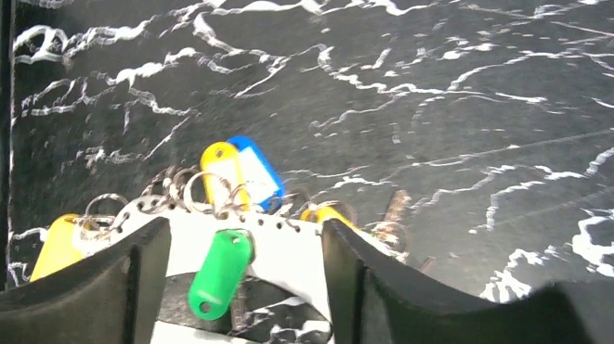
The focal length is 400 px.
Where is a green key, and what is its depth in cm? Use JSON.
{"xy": [219, 276], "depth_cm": 20.6}
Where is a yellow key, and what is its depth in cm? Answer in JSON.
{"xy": [60, 255], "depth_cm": 21.8}
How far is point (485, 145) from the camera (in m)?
0.236
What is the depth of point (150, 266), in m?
0.125
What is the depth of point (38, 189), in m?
0.237
